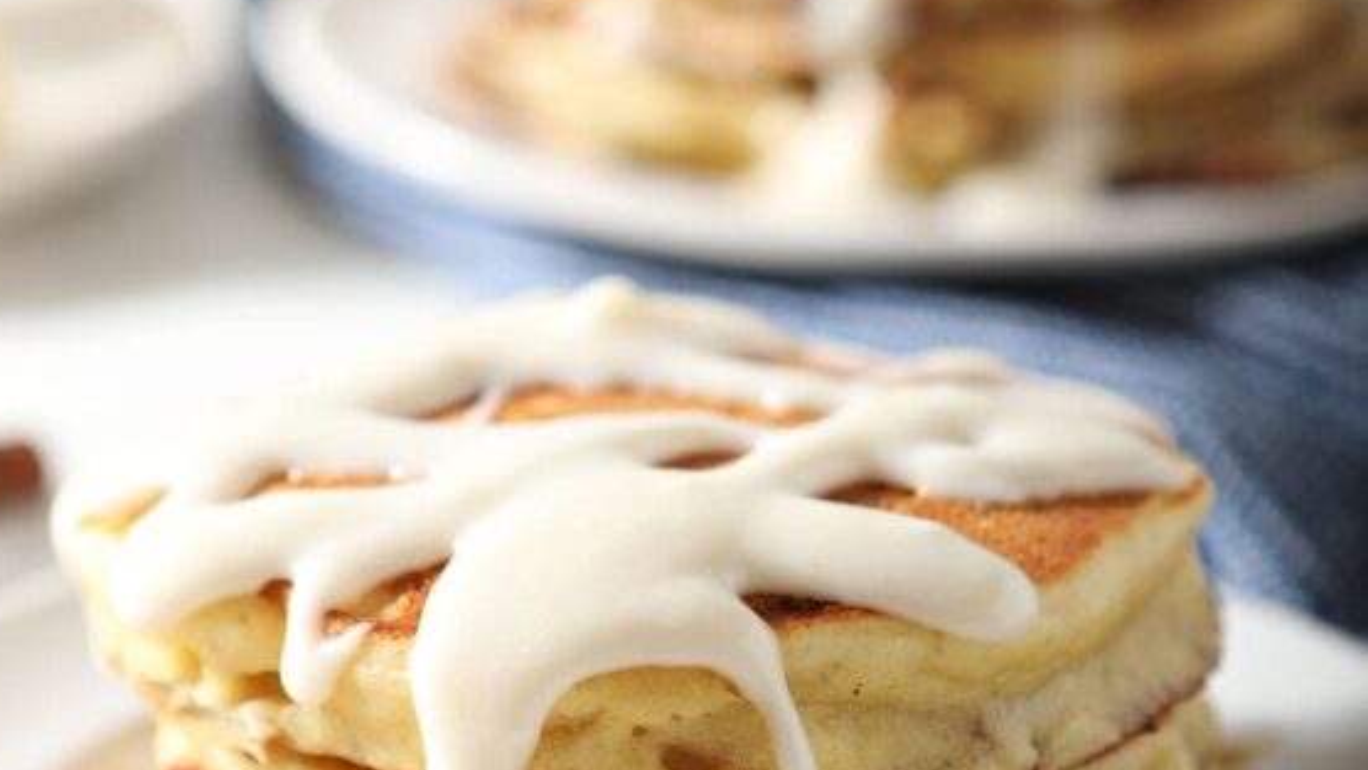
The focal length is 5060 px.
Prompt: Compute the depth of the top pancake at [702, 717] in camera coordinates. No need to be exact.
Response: 19 in

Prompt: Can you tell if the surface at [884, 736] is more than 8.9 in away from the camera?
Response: yes

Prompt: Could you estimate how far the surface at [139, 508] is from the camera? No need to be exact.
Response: 20 in

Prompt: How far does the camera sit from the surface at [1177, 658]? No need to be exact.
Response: 20 in

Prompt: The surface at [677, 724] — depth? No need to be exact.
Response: 19 in

